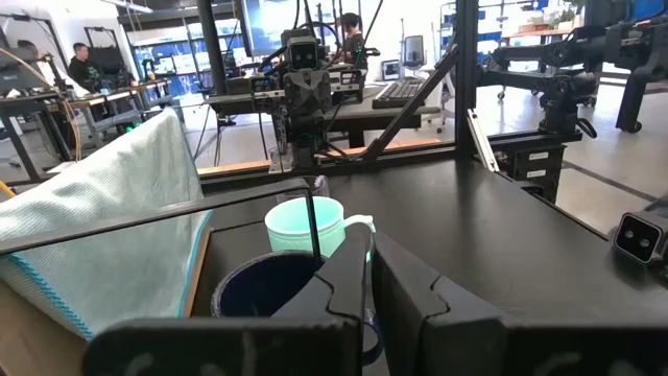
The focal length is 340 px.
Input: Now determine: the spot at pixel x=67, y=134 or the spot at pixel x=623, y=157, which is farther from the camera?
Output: spot at pixel x=67, y=134
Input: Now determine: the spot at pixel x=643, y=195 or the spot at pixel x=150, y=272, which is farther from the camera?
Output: spot at pixel x=643, y=195
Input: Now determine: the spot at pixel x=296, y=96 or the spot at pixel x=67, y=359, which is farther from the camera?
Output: spot at pixel x=296, y=96
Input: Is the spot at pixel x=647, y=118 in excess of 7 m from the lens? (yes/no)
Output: No.
